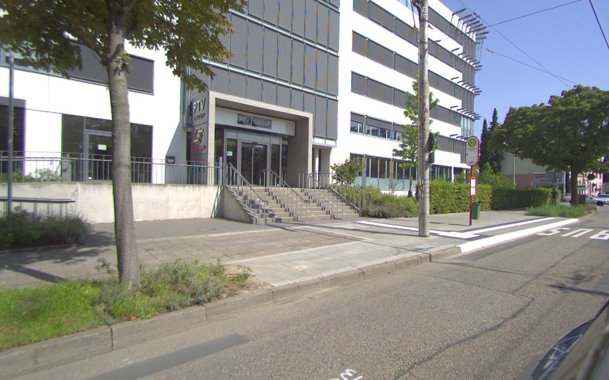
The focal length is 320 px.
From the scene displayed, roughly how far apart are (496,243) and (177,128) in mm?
14609

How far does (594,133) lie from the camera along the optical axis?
2318 centimetres

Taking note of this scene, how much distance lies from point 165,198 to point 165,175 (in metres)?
4.49

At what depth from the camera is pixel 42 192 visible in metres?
9.65

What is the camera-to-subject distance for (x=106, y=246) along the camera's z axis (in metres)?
6.94

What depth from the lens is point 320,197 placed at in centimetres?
1581

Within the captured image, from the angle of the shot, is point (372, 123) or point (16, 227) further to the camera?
point (372, 123)

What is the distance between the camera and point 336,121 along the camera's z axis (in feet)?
75.8

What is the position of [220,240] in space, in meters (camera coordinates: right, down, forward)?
(-2.13, 1.24, 8.13)

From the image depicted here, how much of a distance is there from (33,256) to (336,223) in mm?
8741

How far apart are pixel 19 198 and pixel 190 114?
9.18 metres

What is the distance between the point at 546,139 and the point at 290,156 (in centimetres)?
2375

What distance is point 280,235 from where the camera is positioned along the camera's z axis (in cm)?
918

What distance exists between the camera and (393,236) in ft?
30.8

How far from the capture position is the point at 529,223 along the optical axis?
13.6 metres

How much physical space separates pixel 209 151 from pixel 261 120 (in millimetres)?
4214

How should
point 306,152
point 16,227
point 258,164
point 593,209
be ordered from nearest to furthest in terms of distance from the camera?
point 16,227, point 306,152, point 258,164, point 593,209

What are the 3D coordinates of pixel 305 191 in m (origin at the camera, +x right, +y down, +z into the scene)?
(0.04, 0.06, 15.66)

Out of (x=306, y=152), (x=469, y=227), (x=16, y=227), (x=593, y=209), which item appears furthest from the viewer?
(x=593, y=209)

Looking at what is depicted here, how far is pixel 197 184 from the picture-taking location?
12761 mm

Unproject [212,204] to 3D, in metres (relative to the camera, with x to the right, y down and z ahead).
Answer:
(-3.78, 0.55, 13.18)

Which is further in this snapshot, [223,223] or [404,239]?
[223,223]

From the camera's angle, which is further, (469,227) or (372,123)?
(372,123)
